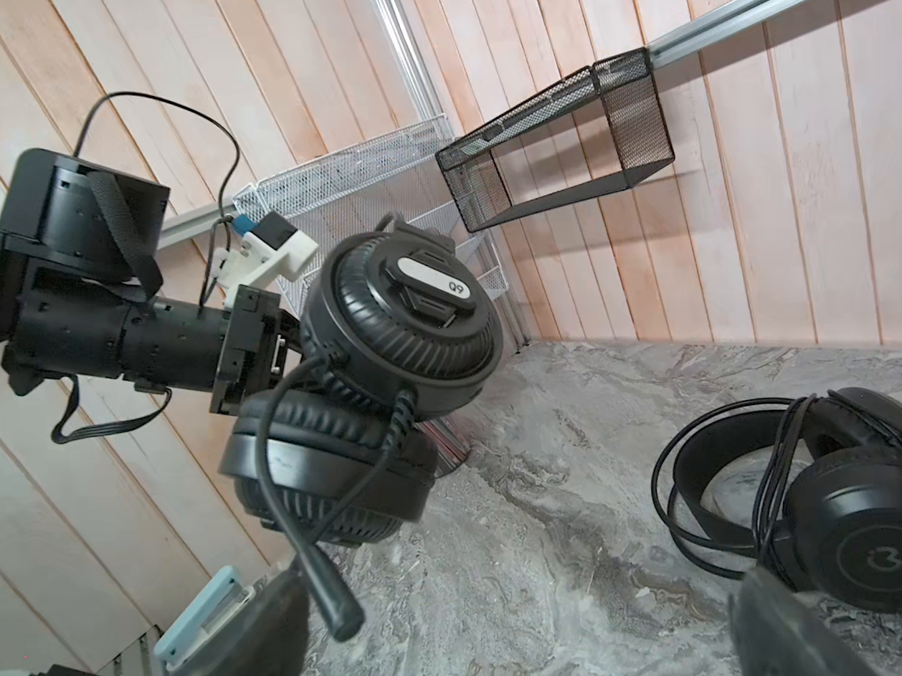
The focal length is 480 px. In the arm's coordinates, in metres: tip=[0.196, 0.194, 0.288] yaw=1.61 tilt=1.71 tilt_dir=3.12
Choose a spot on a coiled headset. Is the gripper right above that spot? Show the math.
Coiled headset: at (330, 459)
Going straight down, the gripper lands: below the picture
Gap right in the picture ≈ -0.084 m
Gap up in the picture ≈ 0.101 m
Picture right, in the arm's axes = (cos(yaw), sin(yaw)) = (cos(1.61), sin(1.61)) = (-0.039, 0.999)
Picture up, in the arm's axes = (-sin(yaw), cos(yaw)) = (-0.999, -0.039)
Move = gap right × picture right + gap up × picture up = -0.084 × (-0.039, 0.999) + 0.101 × (-0.999, -0.039) = (-0.098, -0.088) m
Goal = tip + move = (0.196, 0.194) + (-0.098, -0.088) = (0.098, 0.106) m
Distance to move = √((-0.098)² + (-0.088)²) = 0.132 m
Lined up (within 0.02 m)? 0.132 ≥ 0.02, so no
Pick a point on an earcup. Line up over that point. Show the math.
Earcup: at (870, 513)
Going straight down, the gripper lands: below the picture
Gap right in the picture ≈ 0.155 m
Gap up in the picture ≈ 0.165 m
Picture right, in the arm's axes = (cos(yaw), sin(yaw)) = (cos(1.61), sin(1.61)) = (-0.039, 0.999)
Picture up, in the arm's axes = (-sin(yaw), cos(yaw)) = (-0.999, -0.039)
Move = gap right × picture right + gap up × picture up = 0.155 × (-0.039, 0.999) + 0.165 × (-0.999, -0.039) = (-0.171, 0.148) m
Goal = tip + move = (0.196, 0.194) + (-0.171, 0.148) = (0.025, 0.342) m
Distance to move = √((-0.171)² + 0.148²) = 0.226 m
Lined up already (within 0.02 m)? 0.226 ≥ 0.02, so no
